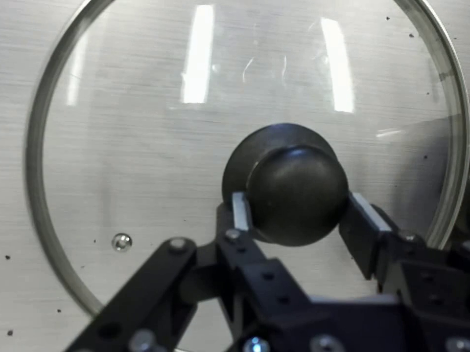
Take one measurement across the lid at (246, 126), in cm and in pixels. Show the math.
Physical span ≈ 25.1 cm
Edges: (26, 169), (463, 85)
Span in pixels = √((463 - 26)² + (169 - 85)²) = 445 px
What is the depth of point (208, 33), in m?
0.329
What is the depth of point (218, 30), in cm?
33.0
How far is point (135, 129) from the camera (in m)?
0.336
